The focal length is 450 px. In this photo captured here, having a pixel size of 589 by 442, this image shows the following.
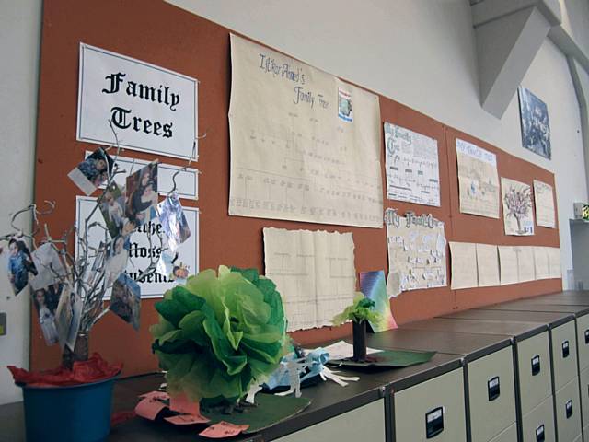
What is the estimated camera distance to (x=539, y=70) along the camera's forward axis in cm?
388

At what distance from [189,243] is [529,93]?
11.3 ft

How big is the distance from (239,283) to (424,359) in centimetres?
63

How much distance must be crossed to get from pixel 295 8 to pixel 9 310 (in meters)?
1.25

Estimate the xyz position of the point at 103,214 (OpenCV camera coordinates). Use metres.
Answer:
(-0.28, -0.01, 0.67)

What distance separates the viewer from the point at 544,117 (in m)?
3.85

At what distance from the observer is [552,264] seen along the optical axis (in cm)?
360

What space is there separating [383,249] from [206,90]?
3.18 feet

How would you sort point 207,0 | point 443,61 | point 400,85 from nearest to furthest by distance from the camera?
point 207,0
point 400,85
point 443,61

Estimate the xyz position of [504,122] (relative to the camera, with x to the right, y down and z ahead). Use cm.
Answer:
(145, -68, 314)

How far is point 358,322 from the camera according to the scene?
1.11 metres

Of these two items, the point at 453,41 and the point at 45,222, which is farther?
the point at 453,41

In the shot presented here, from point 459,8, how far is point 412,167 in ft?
4.23

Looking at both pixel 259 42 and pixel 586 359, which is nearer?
pixel 259 42

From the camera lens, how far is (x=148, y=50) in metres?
1.12

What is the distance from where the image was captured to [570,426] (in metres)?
1.92

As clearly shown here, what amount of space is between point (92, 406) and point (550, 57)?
15.4ft

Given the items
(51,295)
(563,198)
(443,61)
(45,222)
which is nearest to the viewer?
(51,295)

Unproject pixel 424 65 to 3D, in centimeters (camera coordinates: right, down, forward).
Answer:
(65, -78, 228)

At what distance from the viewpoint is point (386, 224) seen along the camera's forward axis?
1865 millimetres

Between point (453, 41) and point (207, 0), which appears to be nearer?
point (207, 0)

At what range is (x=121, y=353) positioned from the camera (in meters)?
0.99

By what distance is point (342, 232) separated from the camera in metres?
1.65
